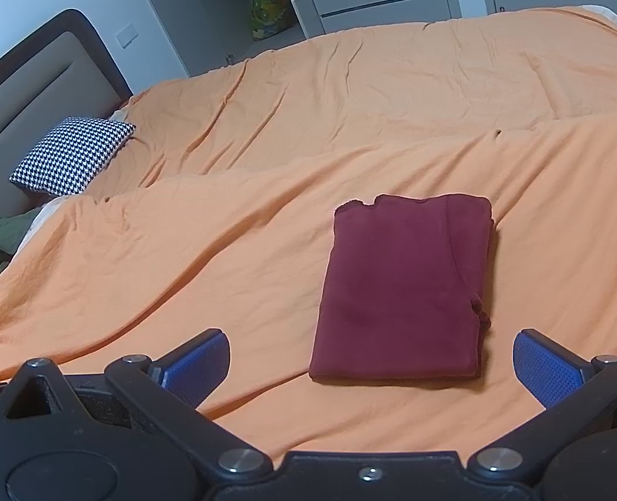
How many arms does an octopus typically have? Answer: An octopus typically has eight arms.
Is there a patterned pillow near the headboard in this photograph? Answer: Yes, there is.
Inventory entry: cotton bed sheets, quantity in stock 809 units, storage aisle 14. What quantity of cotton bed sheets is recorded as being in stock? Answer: The recorded quantity in stock is 809 units.
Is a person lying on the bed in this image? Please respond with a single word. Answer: No
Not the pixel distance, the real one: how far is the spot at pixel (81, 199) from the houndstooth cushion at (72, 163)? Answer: Around 58.2cm.
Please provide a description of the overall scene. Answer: A folded maroon cloth item, possibly a garment, lies on a bed covered with a wrinkled orange sheet. A dark gripper with blue pads is visible along the lower edge, while a checked pillow rests by a padded headboard at the left. Pale furniture with drawers stands in the background.
